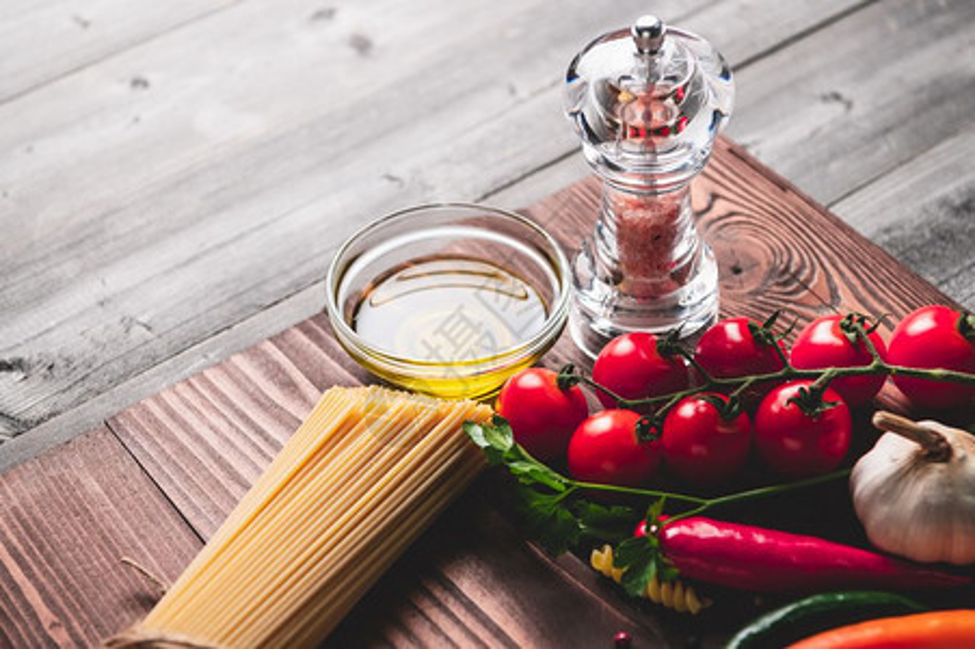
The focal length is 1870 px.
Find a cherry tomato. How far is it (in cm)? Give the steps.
Pixel: (612, 451)
Opposite edges: (569, 442), (658, 461)
Size in the image = sqrt((658 - 569)^2 + (461 - 442)^2) = 91 px
Real size: about 3.0 cm
Distance = focal length * real size / size in the image = 1870 * 3.0 / 91 = 61.6 cm
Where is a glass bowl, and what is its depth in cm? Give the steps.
Pixel: (448, 297)
Opposite edges: (327, 303), (569, 290)
Size in the image = sqrt((569 - 327)^2 + (303 - 290)^2) = 242 px
Real size: about 9.1 cm
Distance = focal length * real size / size in the image = 1870 * 9.1 / 242 = 70.3 cm
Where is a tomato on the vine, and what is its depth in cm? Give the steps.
Pixel: (803, 429)
Opposite edges: (755, 425), (848, 435)
Size in the image = sqrt((848 - 755)^2 + (435 - 425)^2) = 94 px
Real size: about 3.1 cm
Distance = focal length * real size / size in the image = 1870 * 3.1 / 94 = 61.7 cm
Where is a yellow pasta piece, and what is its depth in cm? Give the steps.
Pixel: (653, 587)
Opposite edges: (591, 557), (705, 606)
Size in the image = sqrt((705 - 591)^2 + (606 - 557)^2) = 124 px
Real size: about 4.0 cm
Distance = focal length * real size / size in the image = 1870 * 4.0 / 124 = 60.3 cm
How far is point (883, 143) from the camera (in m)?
0.843
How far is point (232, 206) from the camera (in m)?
0.830
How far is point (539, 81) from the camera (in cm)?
89.5
